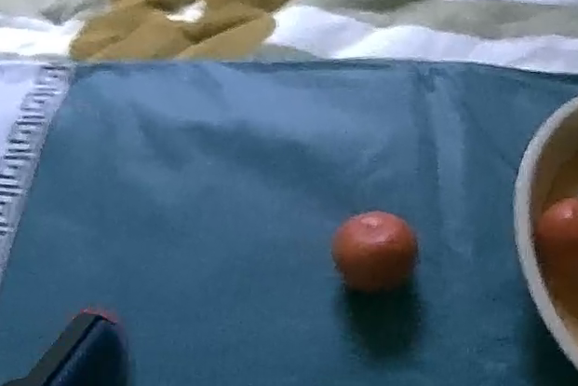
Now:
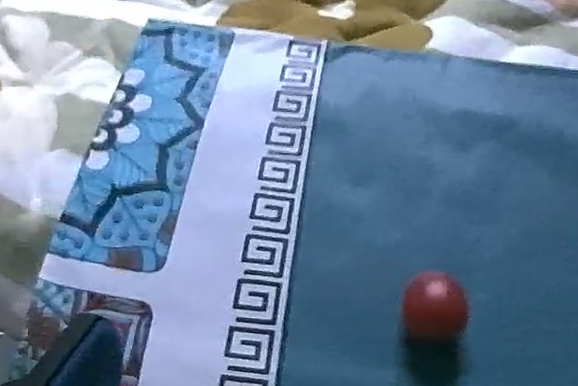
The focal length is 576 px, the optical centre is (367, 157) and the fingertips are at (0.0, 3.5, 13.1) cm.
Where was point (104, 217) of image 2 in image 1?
out of view
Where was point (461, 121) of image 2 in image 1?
[189, 136]
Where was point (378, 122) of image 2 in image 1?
[102, 145]
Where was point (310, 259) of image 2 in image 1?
[14, 291]
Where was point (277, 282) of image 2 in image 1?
out of view
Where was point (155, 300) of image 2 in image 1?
out of view
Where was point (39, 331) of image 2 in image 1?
out of view
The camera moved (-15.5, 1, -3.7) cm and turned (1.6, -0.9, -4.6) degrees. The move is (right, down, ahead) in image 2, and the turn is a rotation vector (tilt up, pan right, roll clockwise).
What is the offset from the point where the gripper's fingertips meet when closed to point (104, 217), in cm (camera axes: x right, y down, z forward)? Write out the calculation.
Same point in image 1: out of view, so can't triangulate
Estimated depth ≈ 28.3 cm
Right of the camera ≈ -14.0 cm
Down from the camera ≈ 3.2 cm
Offset = (right, down, depth) - fingertips = (-14.0, 3.2, 28.3) - (0.0, 3.5, 13.1) = (-14.0, -0.3, 15.2) cm
Would closing now pinch that exact spot? no
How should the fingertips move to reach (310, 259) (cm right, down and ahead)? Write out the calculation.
Same point in image 1: (14, 291)
Lens distortion: too large to triangulate
Estimated depth ≈ 28.4 cm
Right of the camera = (x - centre x) * depth / focal length = (310 - 367) * 28.4 / 576 = -2.8 cm
Down from the camera = (y - centre y) * depth / focal length = (259 - 157) * 28.4 / 576 = 5.0 cm
Offset = (right, down, depth) - fingertips = (-2.8, 5.0, 28.4) - (0.0, 3.5, 13.1) = (-2.8, 1.5, 15.3) cm
Would closing now pinch that exact spot? no
